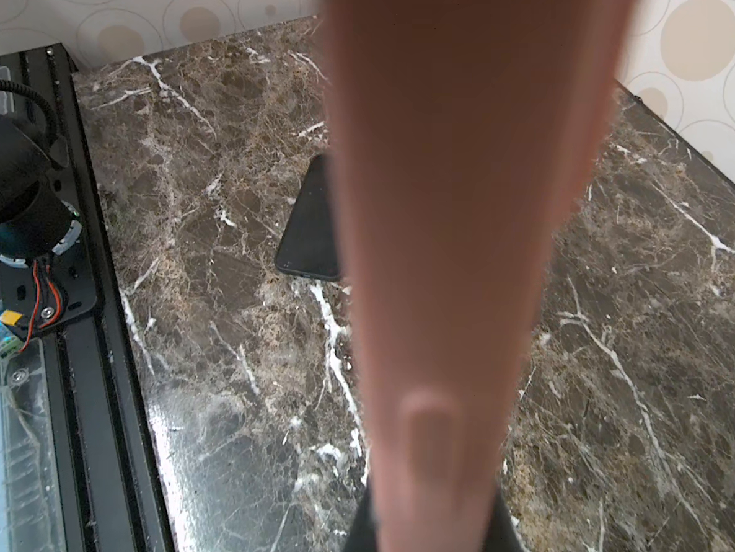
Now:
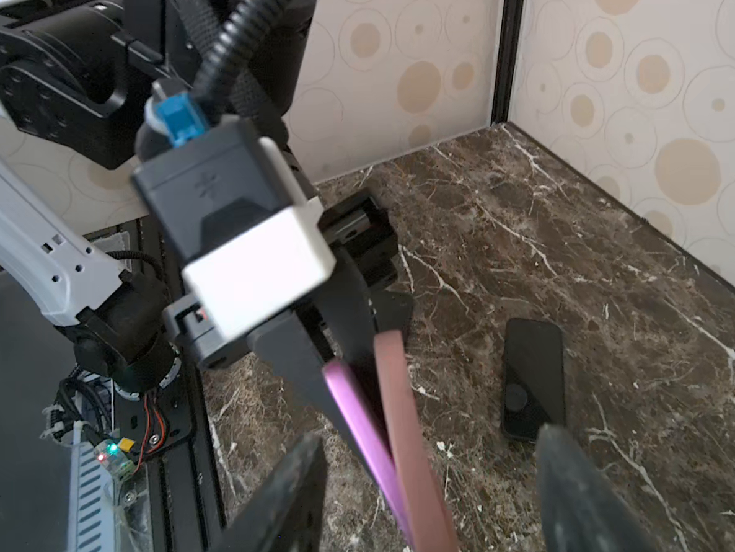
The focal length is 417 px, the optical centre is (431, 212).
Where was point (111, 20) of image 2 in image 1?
out of view
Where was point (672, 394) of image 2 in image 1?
[650, 280]
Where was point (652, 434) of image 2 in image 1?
[627, 319]
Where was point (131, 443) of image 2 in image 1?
[18, 316]
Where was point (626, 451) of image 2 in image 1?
[598, 336]
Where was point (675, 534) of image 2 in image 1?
[640, 416]
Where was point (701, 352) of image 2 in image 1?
[684, 239]
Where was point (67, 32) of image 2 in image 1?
moved
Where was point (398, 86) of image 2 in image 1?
out of view
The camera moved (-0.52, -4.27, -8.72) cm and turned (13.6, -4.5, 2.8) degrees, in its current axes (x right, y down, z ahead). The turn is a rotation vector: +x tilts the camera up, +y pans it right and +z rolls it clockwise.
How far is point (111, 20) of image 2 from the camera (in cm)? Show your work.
Match in image 1: out of view, so can't triangulate
Depth by eye ≈ 22.2 cm
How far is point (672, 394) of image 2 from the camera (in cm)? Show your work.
Match in image 1: (650, 280)
Lens distortion: small, but non-square pixels can throw off triangulation
Depth by eye ≈ 51.0 cm
